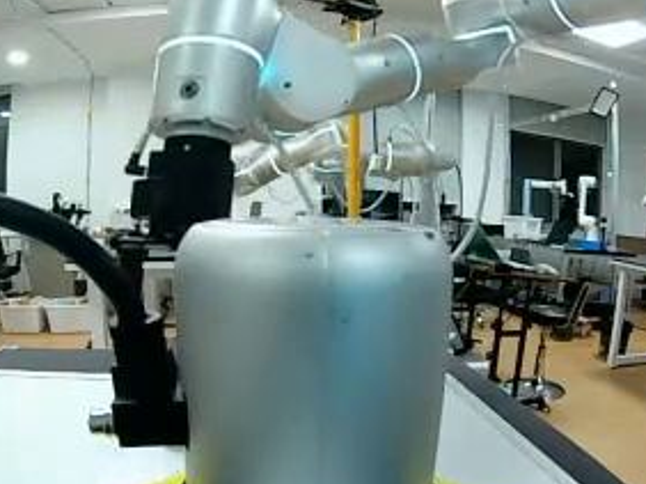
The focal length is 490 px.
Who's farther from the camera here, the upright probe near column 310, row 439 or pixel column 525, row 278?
pixel column 525, row 278
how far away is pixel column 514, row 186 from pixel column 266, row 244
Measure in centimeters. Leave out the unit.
589.2
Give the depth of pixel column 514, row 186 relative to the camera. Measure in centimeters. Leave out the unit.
546.5
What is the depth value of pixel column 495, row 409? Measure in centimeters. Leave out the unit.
46.7
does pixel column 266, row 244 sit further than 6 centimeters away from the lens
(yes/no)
Yes
